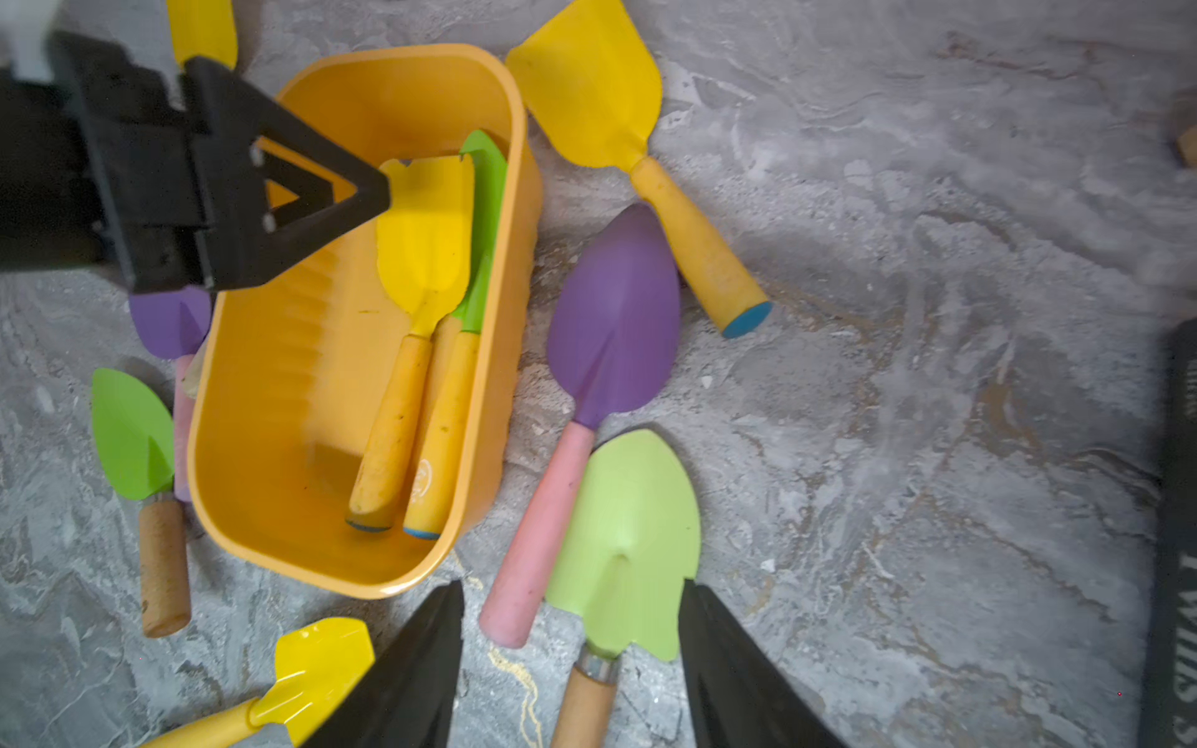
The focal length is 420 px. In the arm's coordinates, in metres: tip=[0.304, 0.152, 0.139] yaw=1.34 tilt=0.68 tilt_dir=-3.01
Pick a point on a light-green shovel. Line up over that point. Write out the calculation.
Light-green shovel: pixel (626, 538)
Going straight down, the gripper lands at: (643, 517)
Error right in the image ≈ -0.009 m
Error up in the image ≈ -0.010 m
Image right, in the arm's axes = (cos(yaw), sin(yaw)) = (cos(1.34), sin(1.34)) = (0.229, 0.973)
Image up, in the arm's axes = (-sin(yaw), cos(yaw)) = (-0.973, 0.229)
Move = error right × image right + error up × image up = -0.009 × (0.229, 0.973) + (-0.010) × (-0.973, 0.229) = (0.008, -0.011) m
Goal = tip + move = (0.304, 0.152) + (0.008, -0.011) = (0.312, 0.141) m
Distance to move = √(0.008² + (-0.011)²) = 0.014 m
Lined up to begin with (within 0.02 m)? 0.014 < 0.02, so yes
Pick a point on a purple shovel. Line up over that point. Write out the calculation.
Purple shovel: pixel (616, 310)
Going straight down, the gripper lands at: (643, 517)
Error right in the image ≈ -0.011 m
Error up in the image ≈ 0.101 m
Image right, in the arm's axes = (cos(yaw), sin(yaw)) = (cos(1.34), sin(1.34)) = (0.229, 0.973)
Image up, in the arm's axes = (-sin(yaw), cos(yaw)) = (-0.973, 0.229)
Move = error right × image right + error up × image up = -0.011 × (0.229, 0.973) + 0.101 × (-0.973, 0.229) = (-0.101, 0.012) m
Goal = tip + move = (0.304, 0.152) + (-0.101, 0.012) = (0.203, 0.164) m
Distance to move = √((-0.101)² + 0.012²) = 0.102 m
Lined up to begin with (within 0.02 m)? 0.102 ≥ 0.02, so no
